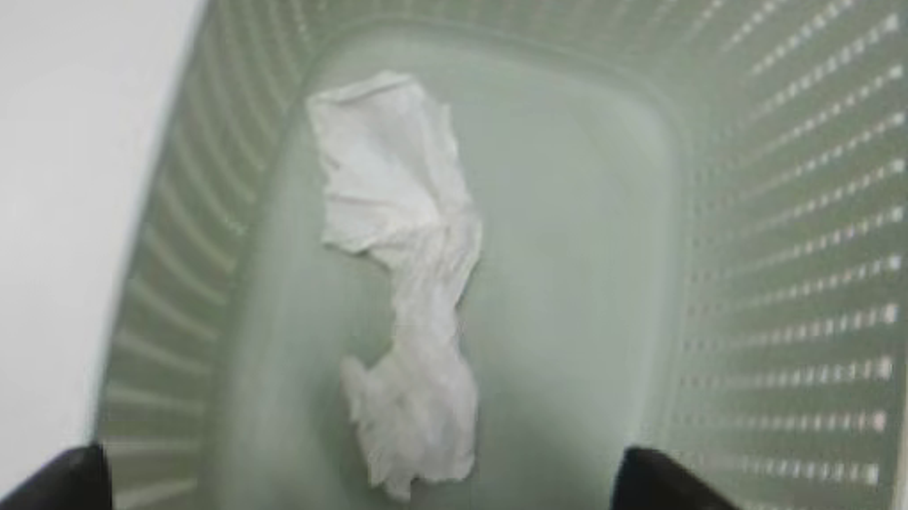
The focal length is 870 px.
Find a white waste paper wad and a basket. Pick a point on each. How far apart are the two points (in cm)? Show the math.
White waste paper wad: pixel (397, 196), depth ≈ 25.8 cm
Basket: pixel (665, 63), depth ≈ 26.4 cm
Offset across the image ≈ 9.0 cm
Depth offset = 26.4 - 25.8 = 0.6 cm
Distance = √(offset across the image² + depth offset²) = √(9.0² + 0.6²) = 9.0 cm
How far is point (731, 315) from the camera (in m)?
0.249
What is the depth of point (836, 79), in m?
0.223
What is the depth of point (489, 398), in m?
0.254
